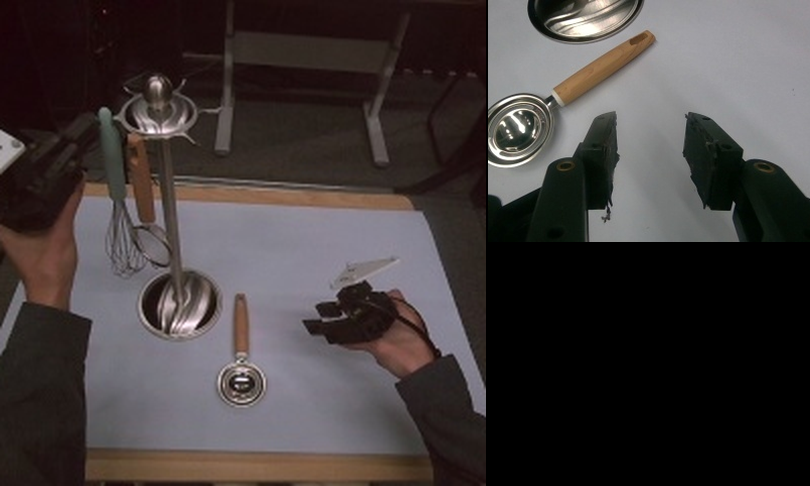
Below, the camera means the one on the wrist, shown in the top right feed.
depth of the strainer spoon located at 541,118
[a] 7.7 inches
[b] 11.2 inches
[a]
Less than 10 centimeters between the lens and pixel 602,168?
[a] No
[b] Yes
[b]
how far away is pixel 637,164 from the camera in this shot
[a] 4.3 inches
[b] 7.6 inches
[b]
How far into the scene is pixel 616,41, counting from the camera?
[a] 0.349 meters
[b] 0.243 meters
[b]
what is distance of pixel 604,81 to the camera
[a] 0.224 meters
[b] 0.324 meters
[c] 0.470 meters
[a]
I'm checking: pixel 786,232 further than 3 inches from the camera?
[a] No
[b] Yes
[a]
